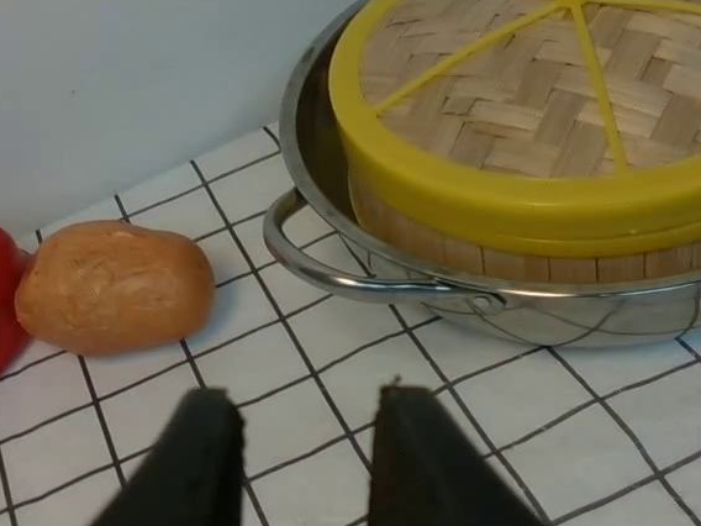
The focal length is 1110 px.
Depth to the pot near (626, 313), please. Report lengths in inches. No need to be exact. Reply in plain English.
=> The pot near (626, 313) sits 17 inches from the camera.
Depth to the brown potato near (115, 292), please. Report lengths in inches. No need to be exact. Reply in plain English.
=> The brown potato near (115, 292) sits 19 inches from the camera.
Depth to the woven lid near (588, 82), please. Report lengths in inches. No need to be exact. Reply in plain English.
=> The woven lid near (588, 82) sits 18 inches from the camera.
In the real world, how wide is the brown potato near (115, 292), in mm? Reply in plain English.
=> The brown potato near (115, 292) is roughly 60 millimeters across.
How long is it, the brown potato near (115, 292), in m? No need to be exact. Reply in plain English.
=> In real life, the brown potato near (115, 292) is about 0.09 meters long.
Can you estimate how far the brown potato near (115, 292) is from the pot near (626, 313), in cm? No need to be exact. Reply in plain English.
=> The vector from the pot near (626, 313) to the brown potato near (115, 292) has a length of 22 centimeters.
